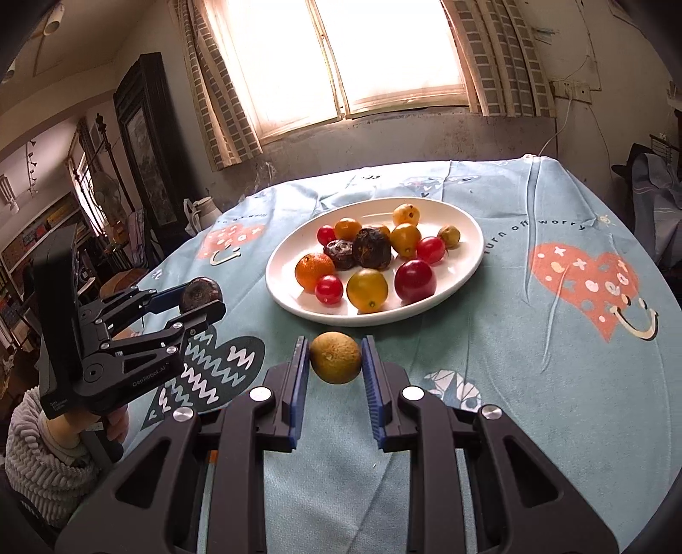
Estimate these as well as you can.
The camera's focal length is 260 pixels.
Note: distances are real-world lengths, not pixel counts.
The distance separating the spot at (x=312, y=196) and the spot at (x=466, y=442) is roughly 0.57 m.
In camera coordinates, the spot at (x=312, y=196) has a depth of 0.58 m.
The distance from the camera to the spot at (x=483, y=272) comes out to 0.24 m.
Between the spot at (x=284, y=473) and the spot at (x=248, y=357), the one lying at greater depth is the spot at (x=248, y=357).
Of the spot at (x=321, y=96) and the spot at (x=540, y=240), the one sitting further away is the spot at (x=321, y=96).
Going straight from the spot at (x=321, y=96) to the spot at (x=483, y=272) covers 1.13 m.
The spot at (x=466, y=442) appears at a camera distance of 0.06 m.
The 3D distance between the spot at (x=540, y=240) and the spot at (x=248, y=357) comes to 0.35 m.
